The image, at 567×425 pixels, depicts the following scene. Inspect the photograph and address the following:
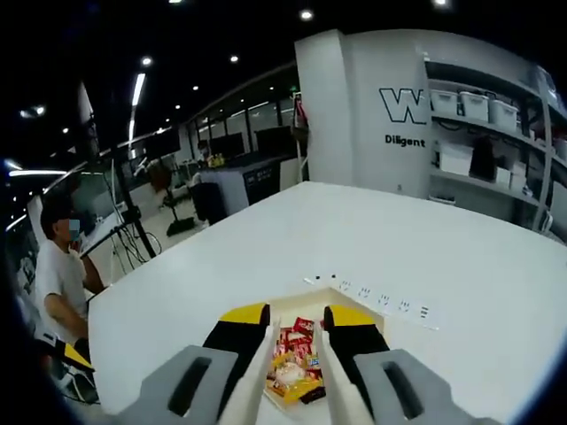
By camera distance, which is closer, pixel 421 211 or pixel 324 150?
pixel 421 211

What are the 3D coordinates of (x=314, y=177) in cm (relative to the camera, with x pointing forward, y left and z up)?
(267.1, -28.4, 64.6)

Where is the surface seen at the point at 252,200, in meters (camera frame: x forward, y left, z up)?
(2.234, 0.507, 0.259)

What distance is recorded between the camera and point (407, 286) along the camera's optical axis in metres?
0.317

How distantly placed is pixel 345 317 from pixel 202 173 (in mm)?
2902

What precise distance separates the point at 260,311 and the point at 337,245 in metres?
0.411

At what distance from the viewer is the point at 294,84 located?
9.288ft

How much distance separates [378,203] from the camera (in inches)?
27.47

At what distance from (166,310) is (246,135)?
437.9 centimetres

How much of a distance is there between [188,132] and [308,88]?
4201mm

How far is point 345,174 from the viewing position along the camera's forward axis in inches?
92.67

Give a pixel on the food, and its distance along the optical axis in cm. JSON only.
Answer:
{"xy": [293, 359], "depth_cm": 20.4}

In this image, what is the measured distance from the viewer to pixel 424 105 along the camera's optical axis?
4.957 ft

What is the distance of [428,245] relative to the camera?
41.4 cm

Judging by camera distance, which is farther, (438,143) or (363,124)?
(363,124)

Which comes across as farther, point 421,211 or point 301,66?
point 301,66

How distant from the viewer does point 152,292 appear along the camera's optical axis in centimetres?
35.8

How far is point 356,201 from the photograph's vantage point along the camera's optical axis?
0.731m

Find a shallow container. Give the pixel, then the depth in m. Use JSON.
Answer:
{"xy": [286, 312], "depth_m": 0.301}
